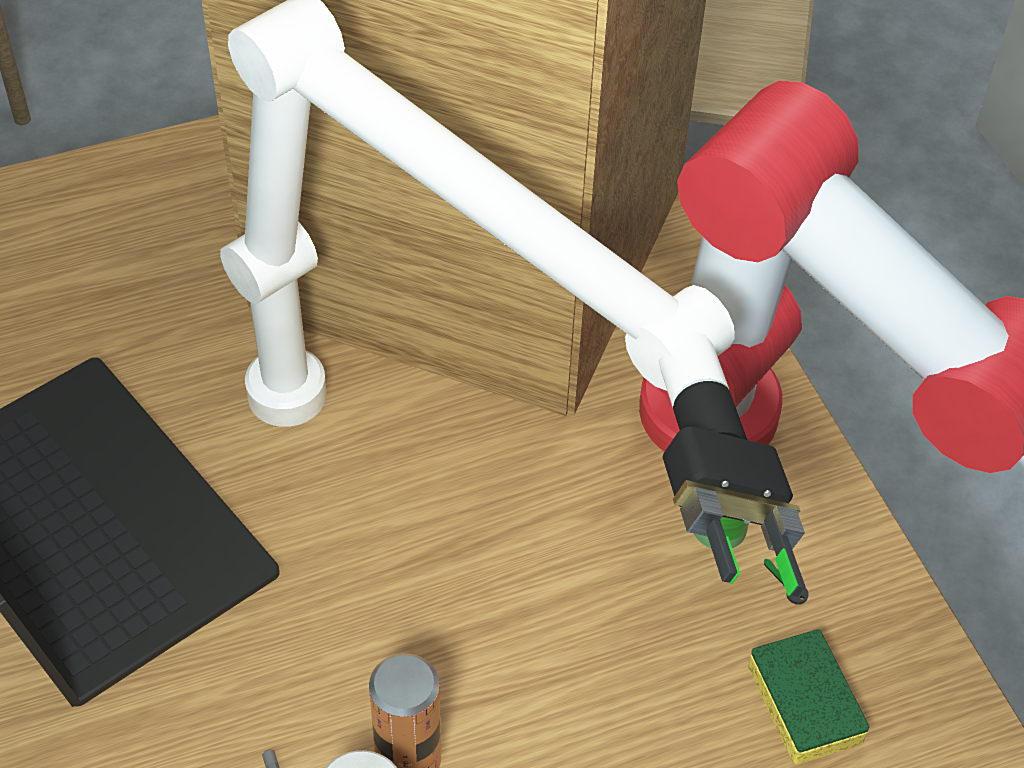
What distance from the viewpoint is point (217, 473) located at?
158.9 centimetres

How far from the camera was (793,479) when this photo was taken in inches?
62.92

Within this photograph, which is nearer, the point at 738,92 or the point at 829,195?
the point at 829,195

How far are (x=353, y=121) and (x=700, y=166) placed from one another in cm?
27.6

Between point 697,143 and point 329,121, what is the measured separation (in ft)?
5.22

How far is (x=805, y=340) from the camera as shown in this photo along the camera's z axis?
270.0 cm

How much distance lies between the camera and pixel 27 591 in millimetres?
1494

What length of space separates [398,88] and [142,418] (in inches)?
16.83

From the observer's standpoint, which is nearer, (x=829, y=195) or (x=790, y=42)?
(x=829, y=195)

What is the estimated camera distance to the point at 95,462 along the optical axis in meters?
1.58

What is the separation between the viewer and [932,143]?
9.754 ft

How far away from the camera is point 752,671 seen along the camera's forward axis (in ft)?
4.81

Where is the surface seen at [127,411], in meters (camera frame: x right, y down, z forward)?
(-0.356, 0.025, 1.615)

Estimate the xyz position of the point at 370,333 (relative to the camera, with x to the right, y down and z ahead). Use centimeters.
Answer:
(-13.4, -4.8, 165.5)

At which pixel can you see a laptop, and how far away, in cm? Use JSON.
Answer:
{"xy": [109, 534], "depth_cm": 153.1}

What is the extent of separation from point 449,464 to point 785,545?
492 millimetres

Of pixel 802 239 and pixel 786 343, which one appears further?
pixel 786 343

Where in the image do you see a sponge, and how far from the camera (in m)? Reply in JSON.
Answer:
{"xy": [807, 696], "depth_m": 1.430}

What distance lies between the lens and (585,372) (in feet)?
5.33
